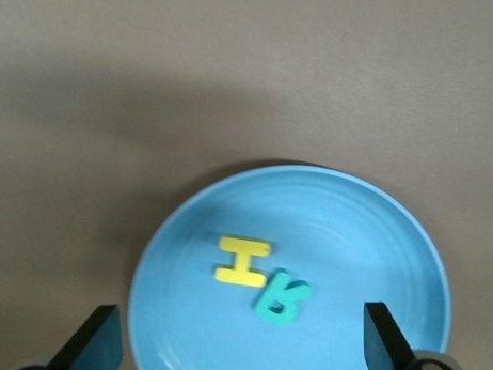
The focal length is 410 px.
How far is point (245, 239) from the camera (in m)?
0.260
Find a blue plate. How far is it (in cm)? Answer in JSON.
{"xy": [209, 354], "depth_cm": 27.1}
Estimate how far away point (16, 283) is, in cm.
26.7
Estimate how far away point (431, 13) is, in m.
0.256
